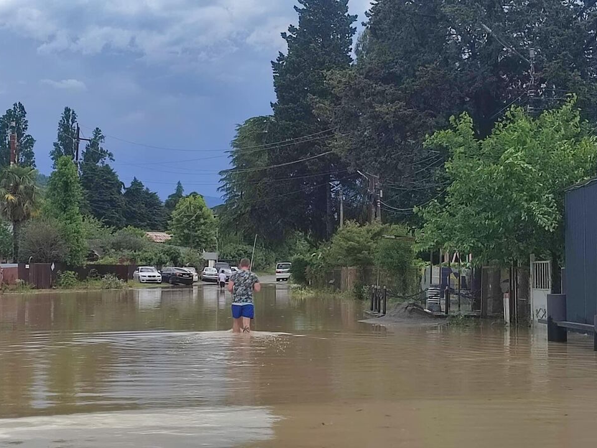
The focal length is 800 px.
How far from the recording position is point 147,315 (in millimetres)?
24518

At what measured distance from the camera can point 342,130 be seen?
3801 cm

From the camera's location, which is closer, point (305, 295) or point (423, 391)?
point (423, 391)

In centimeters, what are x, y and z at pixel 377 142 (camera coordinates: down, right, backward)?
(-358, 349, -3531)

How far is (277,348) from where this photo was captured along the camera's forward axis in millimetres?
14402

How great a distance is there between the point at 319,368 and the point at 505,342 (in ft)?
20.2

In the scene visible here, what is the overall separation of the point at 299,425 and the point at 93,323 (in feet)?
48.6

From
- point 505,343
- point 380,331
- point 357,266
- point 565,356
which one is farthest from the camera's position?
point 357,266

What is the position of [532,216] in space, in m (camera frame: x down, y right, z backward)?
(-0.17, 5.61, -19.33)

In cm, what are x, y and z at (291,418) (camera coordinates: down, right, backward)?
(186, -7, -765)

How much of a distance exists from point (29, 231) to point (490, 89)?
33.1 m

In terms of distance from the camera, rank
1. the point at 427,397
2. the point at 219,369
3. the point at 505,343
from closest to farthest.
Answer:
1. the point at 427,397
2. the point at 219,369
3. the point at 505,343

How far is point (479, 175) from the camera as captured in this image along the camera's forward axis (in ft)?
64.5

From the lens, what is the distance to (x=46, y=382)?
10134 mm

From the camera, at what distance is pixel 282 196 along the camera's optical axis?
55.6m

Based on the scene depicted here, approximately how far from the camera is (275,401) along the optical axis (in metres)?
8.72

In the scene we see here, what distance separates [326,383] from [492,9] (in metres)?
26.3

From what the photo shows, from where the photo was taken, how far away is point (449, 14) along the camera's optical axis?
32422 mm

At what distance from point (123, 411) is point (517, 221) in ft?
45.5

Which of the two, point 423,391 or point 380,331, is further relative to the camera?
point 380,331

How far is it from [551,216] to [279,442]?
45.8ft

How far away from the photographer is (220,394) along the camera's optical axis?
9244mm

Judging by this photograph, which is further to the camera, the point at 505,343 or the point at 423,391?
the point at 505,343
